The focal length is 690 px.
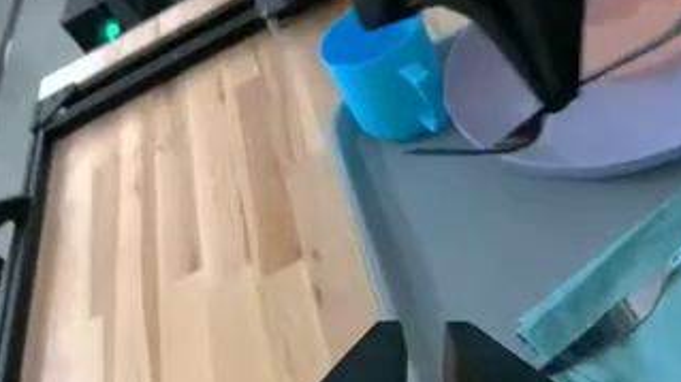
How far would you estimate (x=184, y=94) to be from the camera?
2.652ft

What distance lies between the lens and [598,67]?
50.3 centimetres

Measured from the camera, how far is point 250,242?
587 millimetres

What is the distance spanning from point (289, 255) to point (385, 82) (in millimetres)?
156

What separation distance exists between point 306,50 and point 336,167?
0.23 metres

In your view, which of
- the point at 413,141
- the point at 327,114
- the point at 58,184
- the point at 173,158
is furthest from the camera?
the point at 58,184

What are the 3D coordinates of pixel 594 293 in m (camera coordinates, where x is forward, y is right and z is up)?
(0.405, 0.153, -0.062)

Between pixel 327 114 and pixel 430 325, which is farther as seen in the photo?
pixel 327 114

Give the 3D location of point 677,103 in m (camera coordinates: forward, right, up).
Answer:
(0.477, 0.236, 0.061)

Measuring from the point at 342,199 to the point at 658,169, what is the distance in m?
0.24

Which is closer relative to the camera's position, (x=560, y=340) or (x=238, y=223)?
(x=560, y=340)

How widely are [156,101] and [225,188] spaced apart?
224 mm

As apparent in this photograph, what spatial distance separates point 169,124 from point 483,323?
0.47 meters

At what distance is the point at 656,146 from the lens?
0.46 metres

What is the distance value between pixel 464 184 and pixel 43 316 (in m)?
0.41

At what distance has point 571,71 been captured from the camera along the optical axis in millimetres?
299

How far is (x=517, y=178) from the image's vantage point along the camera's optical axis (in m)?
0.50

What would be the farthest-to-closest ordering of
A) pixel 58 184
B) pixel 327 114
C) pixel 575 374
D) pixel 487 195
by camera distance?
1. pixel 58 184
2. pixel 327 114
3. pixel 487 195
4. pixel 575 374

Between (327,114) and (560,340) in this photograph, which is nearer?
(560,340)

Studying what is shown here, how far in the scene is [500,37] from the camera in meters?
0.31

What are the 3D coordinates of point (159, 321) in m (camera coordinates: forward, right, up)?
(0.570, -0.149, -0.108)

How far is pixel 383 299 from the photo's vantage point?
1.516 ft

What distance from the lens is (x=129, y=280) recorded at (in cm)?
62.5
